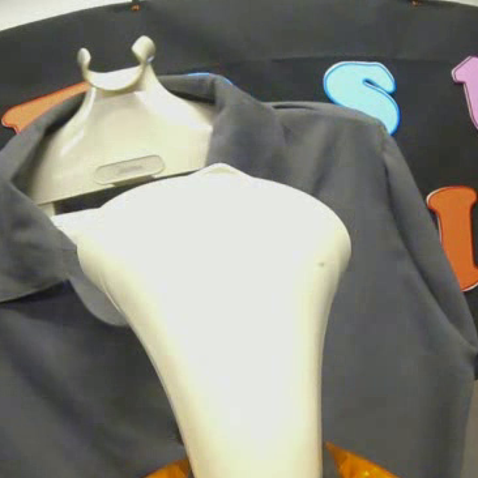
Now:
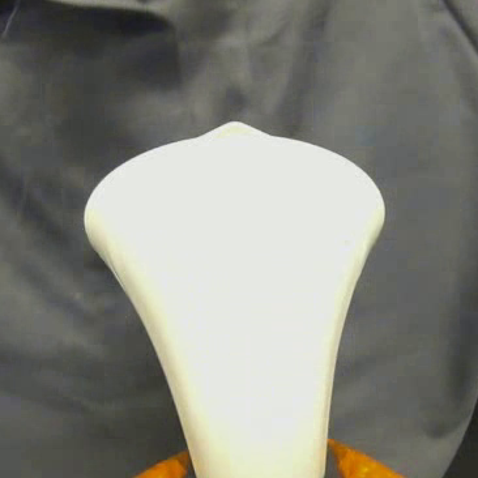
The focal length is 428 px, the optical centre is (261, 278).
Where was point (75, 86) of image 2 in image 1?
[120, 365]
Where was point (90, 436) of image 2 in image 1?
out of view
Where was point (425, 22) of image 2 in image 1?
[389, 272]
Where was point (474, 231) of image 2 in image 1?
[432, 439]
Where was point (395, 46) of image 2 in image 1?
[361, 305]
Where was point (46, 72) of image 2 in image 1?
[97, 353]
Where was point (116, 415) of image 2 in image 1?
out of view
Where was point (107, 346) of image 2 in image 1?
out of view
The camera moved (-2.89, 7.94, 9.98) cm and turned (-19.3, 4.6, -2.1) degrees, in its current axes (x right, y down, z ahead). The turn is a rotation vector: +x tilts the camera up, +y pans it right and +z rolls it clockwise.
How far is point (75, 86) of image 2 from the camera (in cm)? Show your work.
Match in image 1: (120, 365)
Lens distortion: too large to triangulate
Estimated depth ≈ 17.7 cm
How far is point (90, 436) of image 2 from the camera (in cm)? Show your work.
Match in image 1: out of view, so can't triangulate
Estimated depth ≈ 24.6 cm
